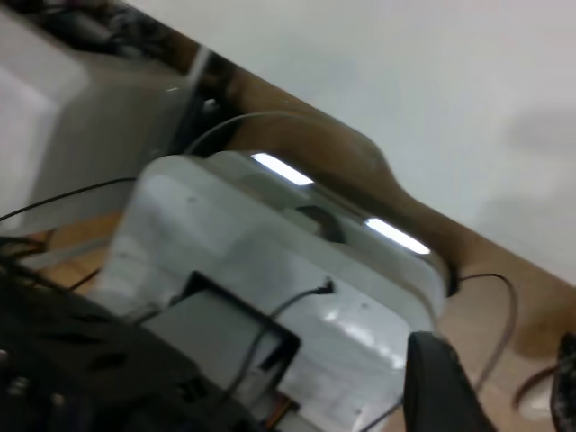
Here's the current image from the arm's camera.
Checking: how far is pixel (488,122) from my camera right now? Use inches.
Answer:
15.8
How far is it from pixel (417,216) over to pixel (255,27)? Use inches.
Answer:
32.3
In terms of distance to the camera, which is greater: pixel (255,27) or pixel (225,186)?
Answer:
pixel (225,186)
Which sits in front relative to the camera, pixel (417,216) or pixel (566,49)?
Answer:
pixel (566,49)
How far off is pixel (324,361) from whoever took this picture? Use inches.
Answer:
25.0
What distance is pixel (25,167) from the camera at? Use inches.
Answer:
33.4
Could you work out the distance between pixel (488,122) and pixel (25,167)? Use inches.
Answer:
27.7
